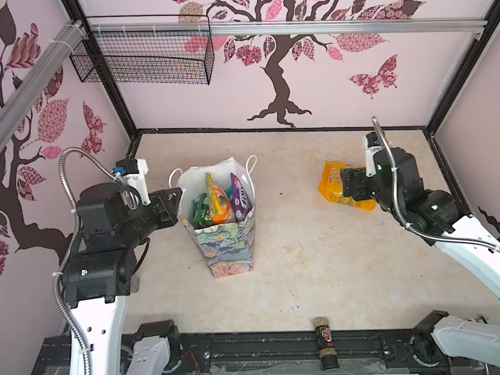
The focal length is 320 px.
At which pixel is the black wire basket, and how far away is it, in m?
(122, 47), 0.956 m
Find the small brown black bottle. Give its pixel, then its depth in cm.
(323, 330), 75.7 cm
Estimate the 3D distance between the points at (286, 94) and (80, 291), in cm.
90.8
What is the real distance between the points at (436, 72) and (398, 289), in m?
0.762
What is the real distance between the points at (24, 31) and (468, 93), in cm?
130.8
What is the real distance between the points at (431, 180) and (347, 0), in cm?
65.5
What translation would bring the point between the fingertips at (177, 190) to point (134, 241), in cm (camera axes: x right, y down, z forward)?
-2.8, 6.9, -15.7
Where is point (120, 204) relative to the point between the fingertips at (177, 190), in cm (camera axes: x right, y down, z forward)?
-3.4, 0.1, -19.2
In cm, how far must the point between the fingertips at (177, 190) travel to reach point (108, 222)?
22.3
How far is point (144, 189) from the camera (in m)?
0.581
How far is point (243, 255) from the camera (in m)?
0.804
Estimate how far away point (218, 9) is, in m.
0.916
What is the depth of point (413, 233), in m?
0.506
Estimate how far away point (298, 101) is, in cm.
118.9
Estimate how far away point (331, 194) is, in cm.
101.2
